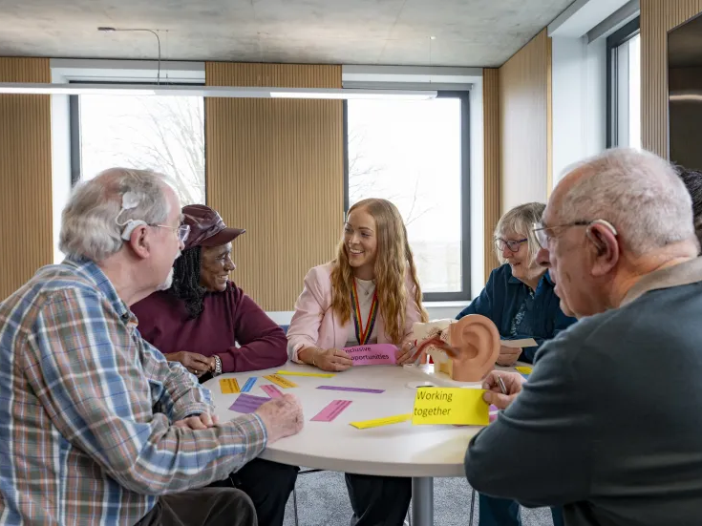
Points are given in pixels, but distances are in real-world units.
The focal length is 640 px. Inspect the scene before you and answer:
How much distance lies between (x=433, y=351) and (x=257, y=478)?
2.32 ft

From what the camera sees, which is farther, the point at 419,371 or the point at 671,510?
the point at 419,371

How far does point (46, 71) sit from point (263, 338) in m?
5.48

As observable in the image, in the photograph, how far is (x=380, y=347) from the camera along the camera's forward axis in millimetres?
2447

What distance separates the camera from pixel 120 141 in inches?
279

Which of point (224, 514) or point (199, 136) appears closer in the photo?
point (224, 514)

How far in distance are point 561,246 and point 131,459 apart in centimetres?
89

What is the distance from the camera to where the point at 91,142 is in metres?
7.15

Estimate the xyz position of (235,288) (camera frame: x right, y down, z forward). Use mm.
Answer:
(-486, 109, 2737)

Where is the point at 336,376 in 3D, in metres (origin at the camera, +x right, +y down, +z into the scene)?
(-0.05, 0.39, 2.22)

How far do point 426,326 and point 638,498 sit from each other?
1396mm

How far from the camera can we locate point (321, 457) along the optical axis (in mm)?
1385

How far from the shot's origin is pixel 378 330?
281 centimetres

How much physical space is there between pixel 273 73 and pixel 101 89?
6.17 ft

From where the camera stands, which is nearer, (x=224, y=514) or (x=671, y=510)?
(x=671, y=510)

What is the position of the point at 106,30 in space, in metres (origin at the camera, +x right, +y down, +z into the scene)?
(-2.16, -2.06, 5.78)

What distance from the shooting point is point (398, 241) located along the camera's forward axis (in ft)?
9.41

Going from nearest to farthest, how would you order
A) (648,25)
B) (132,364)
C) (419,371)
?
(132,364), (419,371), (648,25)

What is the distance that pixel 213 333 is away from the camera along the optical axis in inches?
101

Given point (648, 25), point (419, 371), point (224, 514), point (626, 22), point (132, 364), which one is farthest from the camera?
point (626, 22)

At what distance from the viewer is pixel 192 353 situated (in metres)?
2.34

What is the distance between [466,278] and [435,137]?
165 centimetres

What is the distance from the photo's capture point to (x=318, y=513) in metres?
2.98
